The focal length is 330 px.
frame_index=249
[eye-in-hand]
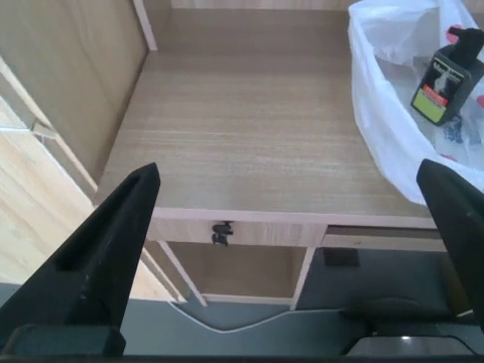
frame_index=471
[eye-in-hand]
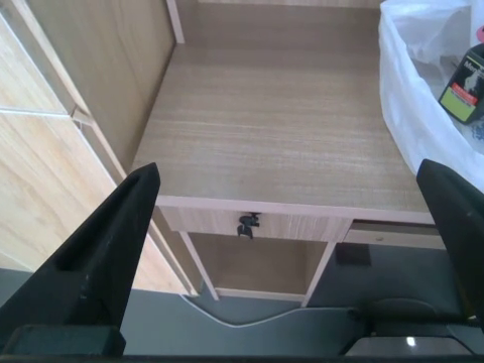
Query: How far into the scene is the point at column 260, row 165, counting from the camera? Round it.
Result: Looks like 0.45 m.
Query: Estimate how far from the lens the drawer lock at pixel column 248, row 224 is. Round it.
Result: Estimated at 0.46 m.
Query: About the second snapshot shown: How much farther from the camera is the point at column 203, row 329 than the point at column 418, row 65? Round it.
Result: 0.44 m more distance.
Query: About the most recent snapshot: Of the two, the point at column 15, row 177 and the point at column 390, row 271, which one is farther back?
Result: My answer is the point at column 390, row 271.
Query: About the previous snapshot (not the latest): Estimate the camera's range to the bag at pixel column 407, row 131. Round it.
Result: The camera is 0.35 m from the bag at pixel column 407, row 131.
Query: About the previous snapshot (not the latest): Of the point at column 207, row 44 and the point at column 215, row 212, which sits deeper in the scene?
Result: The point at column 207, row 44 is the more distant one.
